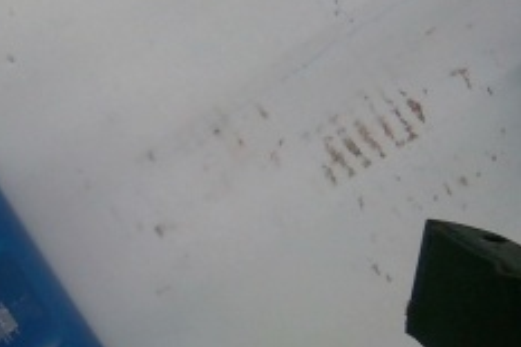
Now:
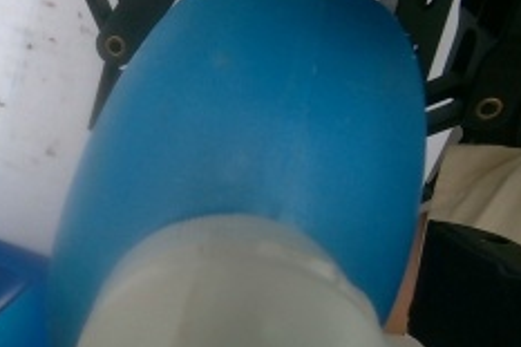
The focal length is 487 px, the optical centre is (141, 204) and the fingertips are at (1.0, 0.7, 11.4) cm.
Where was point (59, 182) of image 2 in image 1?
[147, 263]
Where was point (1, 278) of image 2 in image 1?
[44, 323]
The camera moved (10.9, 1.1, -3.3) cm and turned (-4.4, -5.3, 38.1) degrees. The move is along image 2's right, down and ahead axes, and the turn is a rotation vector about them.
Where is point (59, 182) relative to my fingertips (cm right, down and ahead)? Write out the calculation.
In image 1: (147, 263)
Lens distortion: small
Without the rotation = (147, 263) rotated by (4.4, 5.3, -38.1) degrees = (212, 198)
Disparity in x = 212 − 59 = 153 px
Pixels from centre = 212 − 141 = 71 px
Depth = (focal length × move right − pixels from centre × move ahead) / disparity = (487 × 10.9 − 71 × (-3.3)) / 153 = (5308.3 − (-234.3)) / 153 = 5542.6 / 153 = 36.2 cm
Right of the camera = (x − centre x) × depth / focal length = (59 − 141) × 36.2 / 487 = -6.1 cm
Down from the camera = (y − centre y) × depth / focal length = (182 − 204) × 36.2 / 487 = -1.6 cm
Offset = (right, down, depth) − fingertips = (-6.1, -1.6, 36.2) − (1.0, 0.7, 11.4) = (-7.1, -2.3, 24.8) cm
Between the fingers? no
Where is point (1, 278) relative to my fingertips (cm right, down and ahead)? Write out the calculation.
In image 1: (44, 323)
Lens distortion: small
Without the rotation = (44, 323) rotated by (4.4, 5.3, -38.1) degrees = (168, 305)
Disparity in x = 168 − 1 = 167 px
Pixels from centre = 168 − 141 = 27 px
Depth = (focal length × move right − pixels from centre × move ahead) / disparity = (487 × 10.9 − 27 × (-3.3)) / 167 = (5308.3 − (-89.1)) / 167 = 5397.4 / 167 = 32.3 cm
Right of the camera = (x − centre x) × depth / focal length = (1 − 141) × 32.3 / 487 = -9.3 cm
Down from the camera = (y − centre y) × depth / focal length = (278 − 204) × 32.3 / 487 = 4.9 cm
Offset = (right, down, depth) − fingertips = (-9.3, 4.9, 32.3) − (1.0, 0.7, 11.4) = (-10.3, 4.2, 20.9) cm
Between the fingers? no
